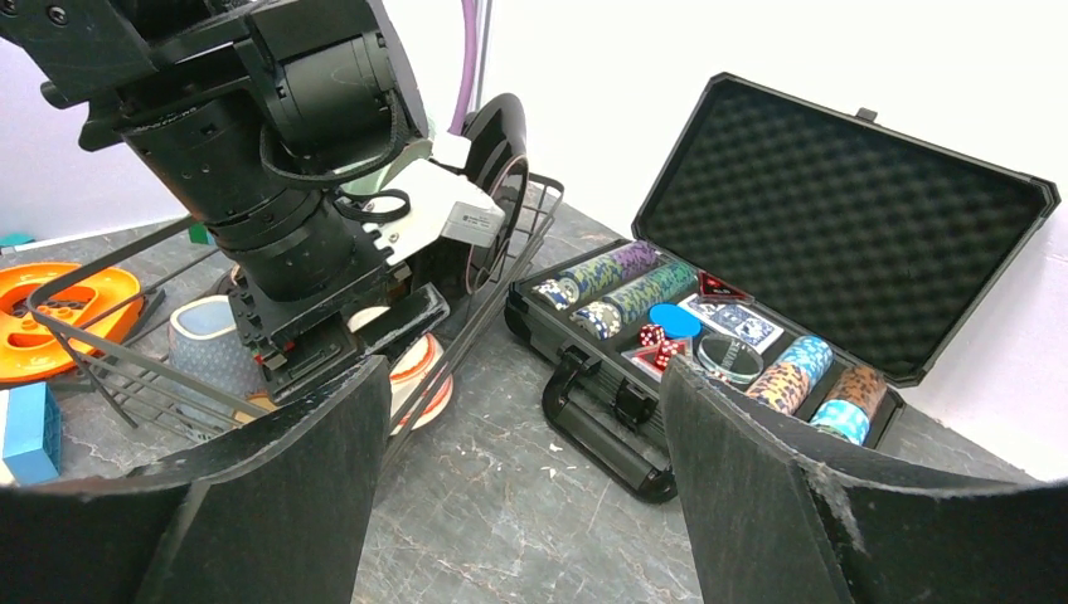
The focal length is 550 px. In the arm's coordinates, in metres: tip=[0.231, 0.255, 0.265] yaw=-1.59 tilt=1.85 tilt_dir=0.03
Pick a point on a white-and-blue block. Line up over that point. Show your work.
White-and-blue block: pixel (28, 402)
Going straight down, the gripper lands: below the image
Error right in the image ≈ -0.307 m
Error up in the image ≈ 0.149 m
Image right, in the arm's axes = (cos(yaw), sin(yaw)) = (cos(-1.59), sin(-1.59)) = (-0.019, -1.000)
Image up, in the arm's axes = (-sin(yaw), cos(yaw)) = (1.000, -0.019)
Move = error right × image right + error up × image up = -0.307 × (-0.019, -1.000) + 0.149 × (1.000, -0.019) = (0.155, 0.304) m
New position = tip + move = (0.231, 0.255) + (0.155, 0.304) = (0.386, 0.559) m
Length of the move = √(0.155² + 0.304²) = 0.341 m
Lined up before the move (within 0.02 m)? 0.341 ≥ 0.02, so no
